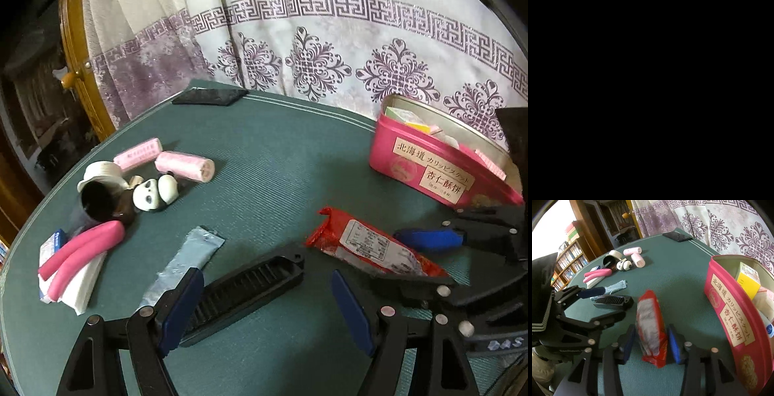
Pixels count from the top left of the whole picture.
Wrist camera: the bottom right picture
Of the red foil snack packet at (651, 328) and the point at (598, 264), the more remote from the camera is the point at (598, 264).
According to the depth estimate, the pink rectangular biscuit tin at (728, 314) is 78 millimeters from the camera.
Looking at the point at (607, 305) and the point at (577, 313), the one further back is the point at (577, 313).
